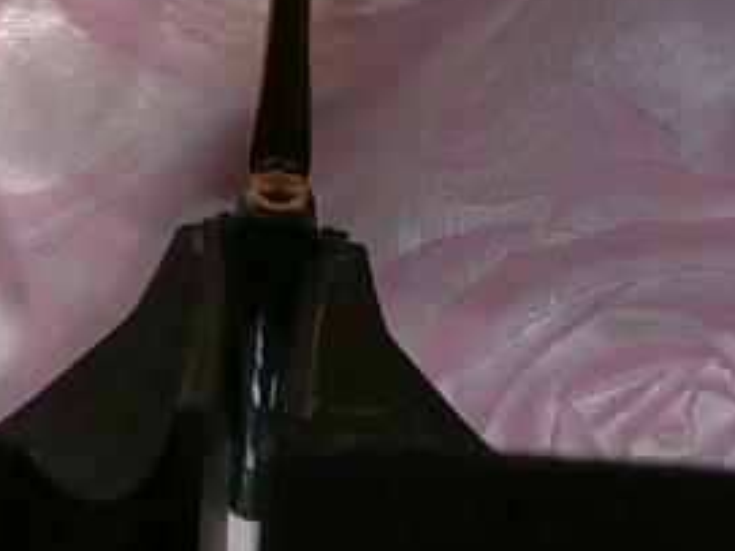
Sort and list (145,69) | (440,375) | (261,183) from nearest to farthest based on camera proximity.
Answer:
(261,183)
(145,69)
(440,375)

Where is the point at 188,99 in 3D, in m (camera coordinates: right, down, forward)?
(-0.028, -0.028, 0.164)

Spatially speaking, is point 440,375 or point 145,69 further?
point 440,375

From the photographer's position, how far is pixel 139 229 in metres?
0.182

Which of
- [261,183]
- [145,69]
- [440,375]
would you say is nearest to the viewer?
[261,183]

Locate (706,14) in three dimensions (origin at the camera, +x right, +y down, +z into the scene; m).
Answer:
(0.050, -0.038, 0.155)

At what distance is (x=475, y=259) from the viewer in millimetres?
191

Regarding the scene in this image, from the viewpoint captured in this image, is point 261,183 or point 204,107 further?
point 204,107

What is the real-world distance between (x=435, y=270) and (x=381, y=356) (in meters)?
0.094

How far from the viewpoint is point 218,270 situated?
0.128 m

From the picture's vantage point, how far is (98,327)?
0.644 ft

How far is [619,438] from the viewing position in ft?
0.712

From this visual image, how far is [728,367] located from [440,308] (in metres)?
0.055

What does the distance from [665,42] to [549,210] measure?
37mm

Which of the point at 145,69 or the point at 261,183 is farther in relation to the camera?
the point at 145,69

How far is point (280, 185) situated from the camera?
0.443 feet

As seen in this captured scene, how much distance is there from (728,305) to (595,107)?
51mm

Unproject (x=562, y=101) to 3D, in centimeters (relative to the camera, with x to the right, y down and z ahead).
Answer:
(3.1, -2.7, 16.7)

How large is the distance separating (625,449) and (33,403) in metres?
0.152

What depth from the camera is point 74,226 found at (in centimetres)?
18.0

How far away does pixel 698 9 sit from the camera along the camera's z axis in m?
0.155

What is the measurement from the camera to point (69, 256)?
0.608ft
